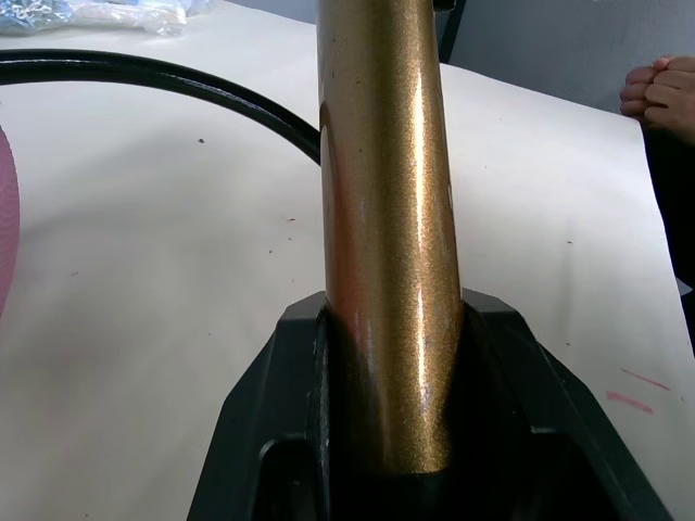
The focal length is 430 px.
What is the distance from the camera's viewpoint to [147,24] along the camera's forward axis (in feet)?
1.66

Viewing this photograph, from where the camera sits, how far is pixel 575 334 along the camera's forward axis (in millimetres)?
203

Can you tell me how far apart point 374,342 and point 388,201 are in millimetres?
24

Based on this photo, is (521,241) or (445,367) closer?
(445,367)

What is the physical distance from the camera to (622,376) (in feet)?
0.61

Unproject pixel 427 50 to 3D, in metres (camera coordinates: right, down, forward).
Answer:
(0.015, -0.041, 0.082)

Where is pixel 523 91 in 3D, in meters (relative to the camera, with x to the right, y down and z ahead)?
(0.235, -0.228, 0.568)

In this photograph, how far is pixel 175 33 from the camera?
52.7 centimetres

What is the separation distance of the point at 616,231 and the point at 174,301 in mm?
279

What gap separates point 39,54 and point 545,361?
0.487ft

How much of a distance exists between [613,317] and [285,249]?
0.562 feet

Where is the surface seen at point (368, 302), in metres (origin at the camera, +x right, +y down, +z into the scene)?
(0.003, 0.007, 0.072)

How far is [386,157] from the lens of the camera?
7.5cm

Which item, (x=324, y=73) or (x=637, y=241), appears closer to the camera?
(x=324, y=73)

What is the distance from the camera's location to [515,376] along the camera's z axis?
0.06 meters

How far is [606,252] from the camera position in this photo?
264 mm

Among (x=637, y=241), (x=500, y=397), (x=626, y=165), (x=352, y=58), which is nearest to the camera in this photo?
(x=500, y=397)

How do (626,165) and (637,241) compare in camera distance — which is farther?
(626,165)

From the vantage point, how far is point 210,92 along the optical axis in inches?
5.17

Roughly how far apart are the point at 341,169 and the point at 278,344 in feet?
0.11

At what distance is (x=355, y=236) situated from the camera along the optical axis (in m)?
0.07

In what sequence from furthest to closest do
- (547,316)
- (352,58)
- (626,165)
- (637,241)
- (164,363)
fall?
(626,165), (637,241), (547,316), (164,363), (352,58)

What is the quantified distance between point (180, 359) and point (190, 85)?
0.10m
